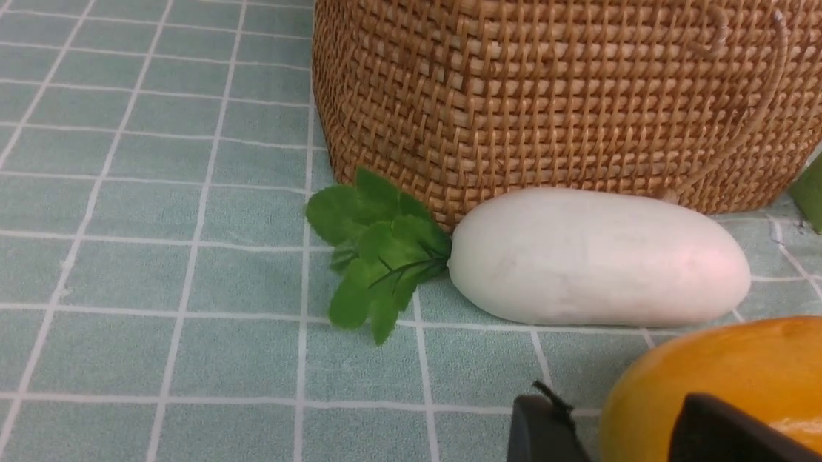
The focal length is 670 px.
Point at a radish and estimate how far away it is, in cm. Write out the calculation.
Location: (597, 260)
Edge pixels: (333, 257), (730, 235)
Size in pixels = sqrt((730 - 333)^2 + (257 - 235)^2) = 398 px
Physical size ≈ 16.0 cm
Distance from the camera = focal length * physical size / size in pixels = 670 * 16.0 / 398 = 26.9 cm
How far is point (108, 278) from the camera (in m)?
0.268
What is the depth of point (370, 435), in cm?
23.0
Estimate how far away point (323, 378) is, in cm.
24.5
